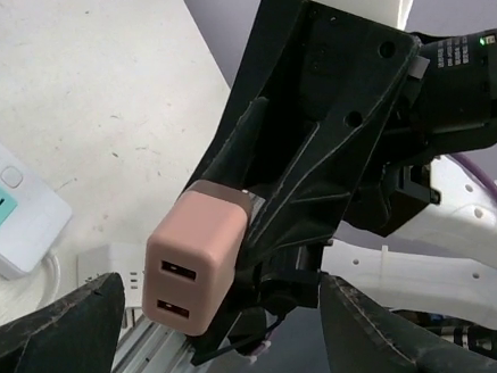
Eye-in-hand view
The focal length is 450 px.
A time-of-flight sensor at the camera times light round trips. Which gives the shorter round trip: the plug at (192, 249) or the white adapter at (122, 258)?
A) the plug
B) the white adapter

A) the plug

Moving the white adapter which way, right or left, would make it less off-centre in the picture?
A) left
B) right

B) right

If I poke the white adapter on its left side, will it slide toward the centre of the photo?
A) no
B) yes

B) yes

